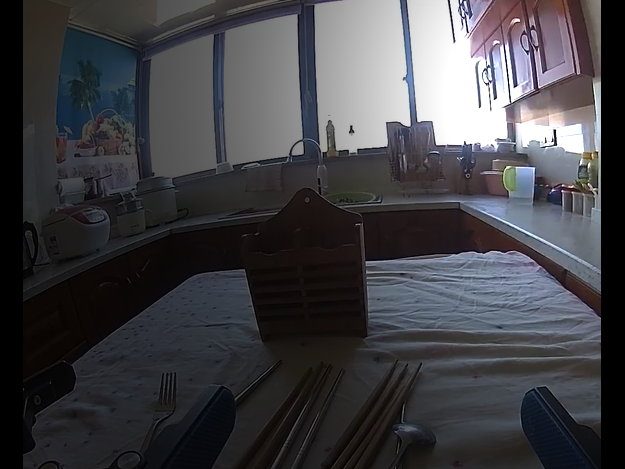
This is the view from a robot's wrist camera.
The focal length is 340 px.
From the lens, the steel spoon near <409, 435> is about 21.2 cm away.
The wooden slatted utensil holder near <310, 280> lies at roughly 40.2 cm from the camera.
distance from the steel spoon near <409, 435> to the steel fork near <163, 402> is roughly 25.0 cm
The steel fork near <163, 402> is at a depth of 30.3 cm.
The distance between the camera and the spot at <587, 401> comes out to 19.5 cm.
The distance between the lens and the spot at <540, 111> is 135.3 cm.
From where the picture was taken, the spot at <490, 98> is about 152.6 cm away.
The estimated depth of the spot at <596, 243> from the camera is 51.1 cm.
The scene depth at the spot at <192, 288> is 71.1 cm.
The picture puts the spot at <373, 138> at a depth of 208.9 cm.
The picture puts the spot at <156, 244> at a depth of 155.5 cm.
